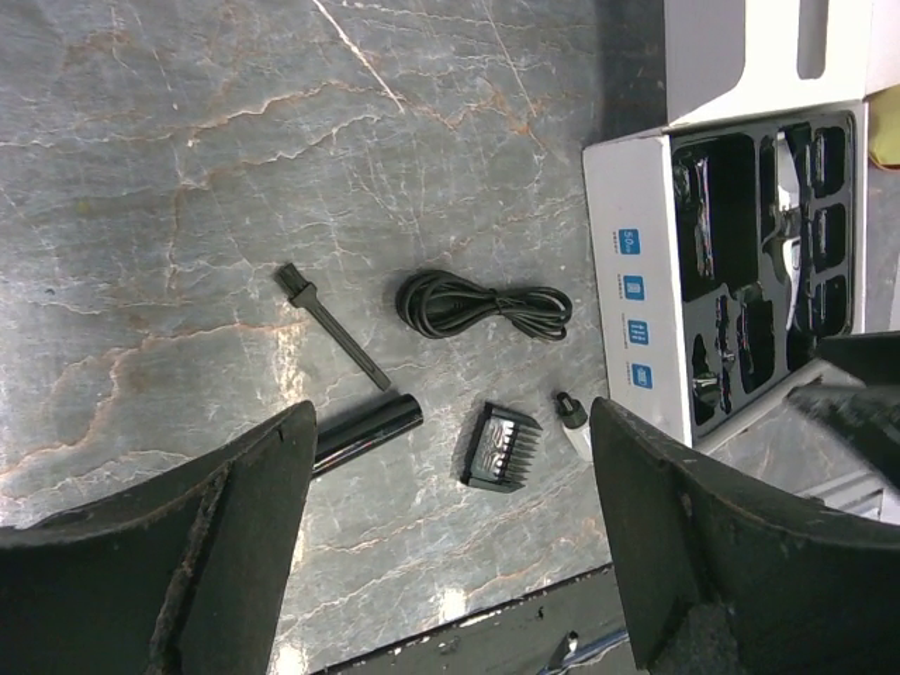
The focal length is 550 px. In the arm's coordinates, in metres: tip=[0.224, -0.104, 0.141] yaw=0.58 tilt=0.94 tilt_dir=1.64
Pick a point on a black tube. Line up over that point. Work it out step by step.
Black tube: pixel (366, 429)
Going straight down, the gripper lands at: (297, 355)
Gap right in the picture ≈ 0.029 m
Gap up in the picture ≈ -0.038 m
Picture right, in the arm's axes = (cos(yaw), sin(yaw)) = (cos(0.58), sin(0.58)) = (0.836, 0.548)
Picture up, in the arm's axes = (-sin(yaw), cos(yaw)) = (-0.548, 0.836)
Move = gap right * picture right + gap up * picture up = 0.029 * (0.836, 0.548) + (-0.038) * (-0.548, 0.836) = (0.045, -0.016) m
Target = tip + move = (0.224, -0.104) + (0.045, -0.016) = (0.269, -0.120) m
Length of the move = sqrt(0.045^2 + (-0.016)^2) = 0.048 m
Lined up already (within 0.02 m)? 0.048 >= 0.02, so no
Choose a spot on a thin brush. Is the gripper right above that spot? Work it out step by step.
Thin brush: pixel (331, 324)
Going straight down, the gripper lands at: (297, 355)
Gap right in the picture ≈ 0.015 m
Gap up in the picture ≈ 0.014 m
Picture right, in the arm's axes = (cos(yaw), sin(yaw)) = (cos(0.58), sin(0.58)) = (0.836, 0.548)
Picture up, in the arm's axes = (-sin(yaw), cos(yaw)) = (-0.548, 0.836)
Move = gap right * picture right + gap up * picture up = 0.015 * (0.836, 0.548) + 0.014 * (-0.548, 0.836) = (0.005, 0.020) m
Target = tip + move = (0.224, -0.104) + (0.005, 0.020) = (0.229, -0.084) m
Length of the move = sqrt(0.005^2 + 0.020^2) = 0.021 m
Lined up (within 0.02 m)? 0.021 >= 0.02, so no
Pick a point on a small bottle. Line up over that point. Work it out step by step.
Small bottle: pixel (570, 415)
Going straight down, the gripper lands at: (297, 355)
Gap right in the picture ≈ 0.168 m
Gap up in the picture ≈ -0.050 m
Picture right, in the arm's axes = (cos(yaw), sin(yaw)) = (cos(0.58), sin(0.58)) = (0.836, 0.548)
Picture up, in the arm's axes = (-sin(yaw), cos(yaw)) = (-0.548, 0.836)
Move = gap right * picture right + gap up * picture up = 0.168 * (0.836, 0.548) + (-0.050) * (-0.548, 0.836) = (0.168, 0.050) m
Target = tip + move = (0.224, -0.104) + (0.168, 0.050) = (0.392, -0.054) m
Length of the move = sqrt(0.168^2 + 0.050^2) = 0.175 m
Lined up already (within 0.02 m)? 0.175 >= 0.02, so no
